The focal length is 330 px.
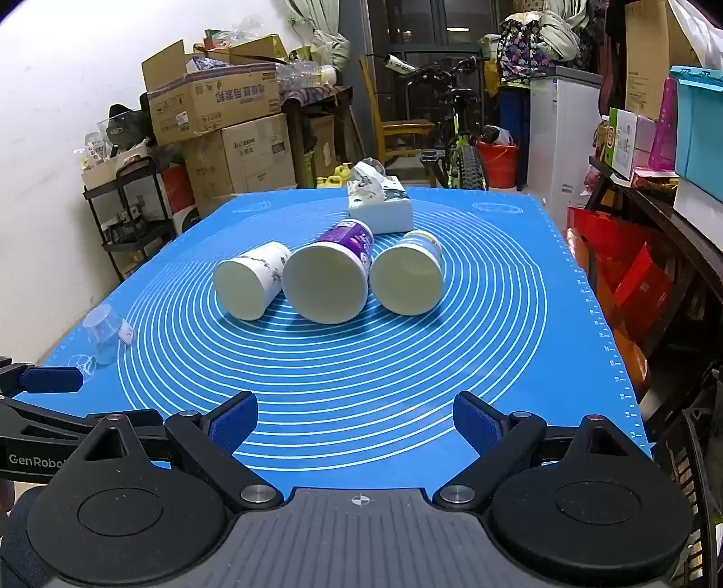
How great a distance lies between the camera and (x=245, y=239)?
519mm

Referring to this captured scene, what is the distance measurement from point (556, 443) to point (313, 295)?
258mm

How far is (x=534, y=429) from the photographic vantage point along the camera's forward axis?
0.08m

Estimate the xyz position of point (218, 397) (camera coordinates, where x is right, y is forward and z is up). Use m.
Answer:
(-0.119, 0.263, -0.065)

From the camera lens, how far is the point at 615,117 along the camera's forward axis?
2.298ft

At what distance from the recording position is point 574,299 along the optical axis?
321 mm

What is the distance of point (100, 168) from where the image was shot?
2.811ft

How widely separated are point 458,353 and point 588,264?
0.52m

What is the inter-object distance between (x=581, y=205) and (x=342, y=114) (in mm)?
1399

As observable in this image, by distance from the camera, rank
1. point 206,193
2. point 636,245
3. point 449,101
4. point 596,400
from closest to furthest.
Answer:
point 596,400, point 636,245, point 449,101, point 206,193

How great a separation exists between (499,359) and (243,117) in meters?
1.20

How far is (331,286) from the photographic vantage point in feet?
1.00

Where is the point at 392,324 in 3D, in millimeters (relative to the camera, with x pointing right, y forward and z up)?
(31, 317, -4)

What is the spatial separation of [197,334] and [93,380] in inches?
5.53

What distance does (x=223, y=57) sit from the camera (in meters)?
1.02

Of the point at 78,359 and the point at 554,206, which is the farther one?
the point at 554,206

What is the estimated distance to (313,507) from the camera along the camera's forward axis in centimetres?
5.5

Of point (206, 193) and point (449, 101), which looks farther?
point (206, 193)

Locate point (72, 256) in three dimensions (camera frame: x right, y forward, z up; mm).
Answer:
(-1196, 1018, 267)

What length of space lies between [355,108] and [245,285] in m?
2.16

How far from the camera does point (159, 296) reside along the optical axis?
0.41 metres

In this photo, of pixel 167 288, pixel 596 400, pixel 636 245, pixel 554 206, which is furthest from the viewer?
pixel 554 206

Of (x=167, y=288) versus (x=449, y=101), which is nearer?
(x=167, y=288)
